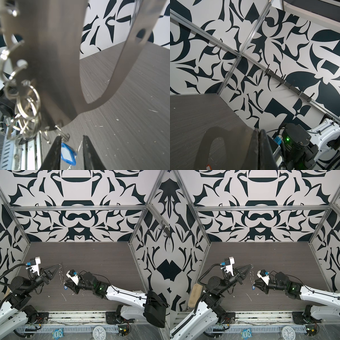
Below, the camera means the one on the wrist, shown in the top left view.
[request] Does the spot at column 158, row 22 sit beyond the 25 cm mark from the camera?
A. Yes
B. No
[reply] A.
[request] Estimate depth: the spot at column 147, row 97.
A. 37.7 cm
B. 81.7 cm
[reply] A.
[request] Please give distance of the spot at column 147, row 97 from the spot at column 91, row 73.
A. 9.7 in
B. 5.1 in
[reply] A.
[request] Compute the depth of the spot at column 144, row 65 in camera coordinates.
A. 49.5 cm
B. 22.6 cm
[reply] A.
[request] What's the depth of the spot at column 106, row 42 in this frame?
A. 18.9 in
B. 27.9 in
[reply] B.
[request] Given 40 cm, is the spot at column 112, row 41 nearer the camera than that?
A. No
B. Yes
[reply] A.
